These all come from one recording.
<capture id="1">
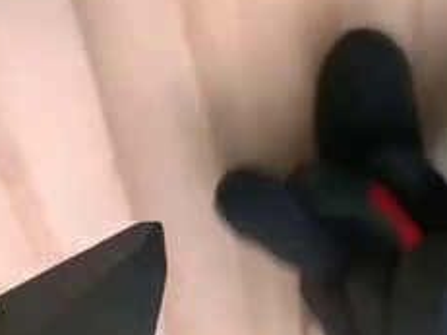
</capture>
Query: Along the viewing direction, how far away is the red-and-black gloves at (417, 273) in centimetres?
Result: About 16.0 centimeters.
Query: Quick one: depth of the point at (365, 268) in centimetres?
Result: About 17.6 centimeters.
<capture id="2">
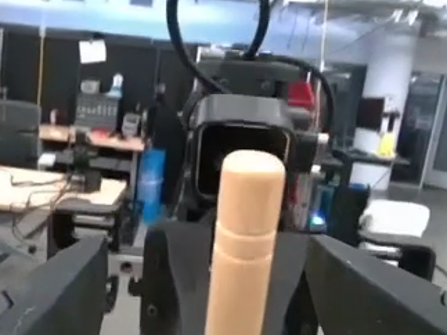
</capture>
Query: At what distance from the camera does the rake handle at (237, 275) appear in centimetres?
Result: About 12.3 centimeters.
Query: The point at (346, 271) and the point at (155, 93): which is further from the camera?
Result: The point at (155, 93).
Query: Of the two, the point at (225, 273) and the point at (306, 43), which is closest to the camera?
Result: The point at (225, 273).
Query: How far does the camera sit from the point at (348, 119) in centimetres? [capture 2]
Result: About 449.6 centimeters.
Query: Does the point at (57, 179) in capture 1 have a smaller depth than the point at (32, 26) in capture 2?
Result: Yes.
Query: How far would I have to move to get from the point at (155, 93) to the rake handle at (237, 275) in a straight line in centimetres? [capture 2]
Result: About 474.7 centimeters.
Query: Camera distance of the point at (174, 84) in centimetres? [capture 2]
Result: About 471.0 centimeters.
